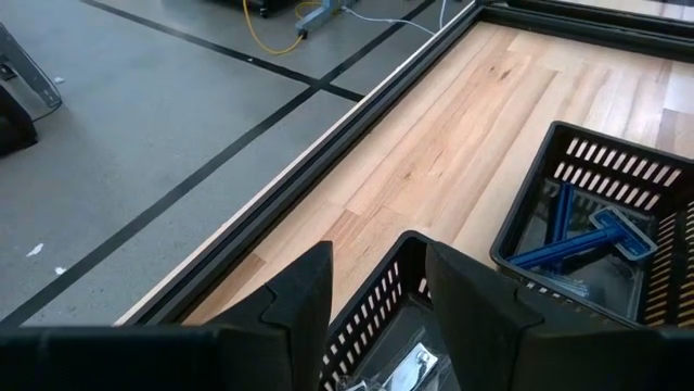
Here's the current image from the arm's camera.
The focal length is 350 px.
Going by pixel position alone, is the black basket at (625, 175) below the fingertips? No.
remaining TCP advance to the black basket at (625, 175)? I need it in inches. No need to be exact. The black basket at (625, 175): 7 inches.
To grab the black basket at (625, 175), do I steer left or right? Hmm, right.
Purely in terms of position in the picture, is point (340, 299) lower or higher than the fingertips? Point (340, 299) is lower in the picture.
